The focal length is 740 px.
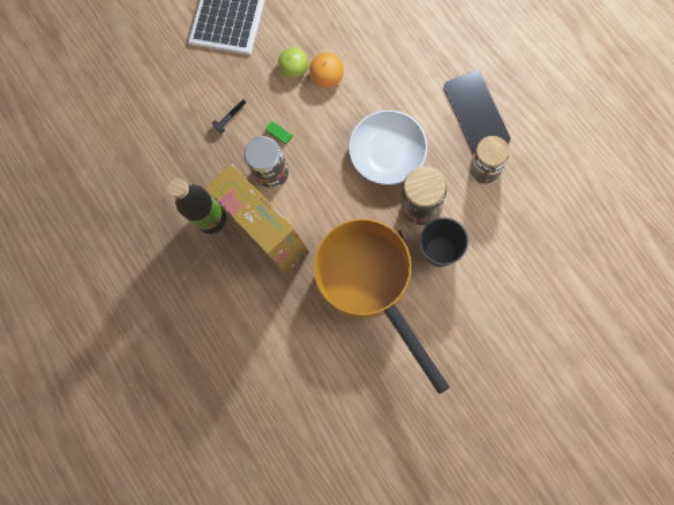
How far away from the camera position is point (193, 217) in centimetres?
129.2

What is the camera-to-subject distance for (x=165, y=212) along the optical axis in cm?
144.3

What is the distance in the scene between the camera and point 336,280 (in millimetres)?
1389

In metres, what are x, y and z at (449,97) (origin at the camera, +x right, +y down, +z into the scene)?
(0.218, -0.300, 1.432)

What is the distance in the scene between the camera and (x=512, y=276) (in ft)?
4.49

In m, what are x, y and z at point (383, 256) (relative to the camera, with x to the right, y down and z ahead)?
(0.087, 0.007, 1.390)

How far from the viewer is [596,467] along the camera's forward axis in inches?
51.17

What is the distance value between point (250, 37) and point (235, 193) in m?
0.43

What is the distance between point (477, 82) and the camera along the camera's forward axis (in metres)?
1.43

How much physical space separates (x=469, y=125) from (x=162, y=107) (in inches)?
24.02

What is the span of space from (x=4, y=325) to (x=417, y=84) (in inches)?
36.28

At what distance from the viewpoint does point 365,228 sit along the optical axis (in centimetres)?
136.9

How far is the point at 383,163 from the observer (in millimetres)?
1422

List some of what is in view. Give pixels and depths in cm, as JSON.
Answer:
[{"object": "jar", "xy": [488, 159], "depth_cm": 129.3}, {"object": "bottle", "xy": [197, 206], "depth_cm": 127.2}, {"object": "box", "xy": [258, 218], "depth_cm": 120.5}]
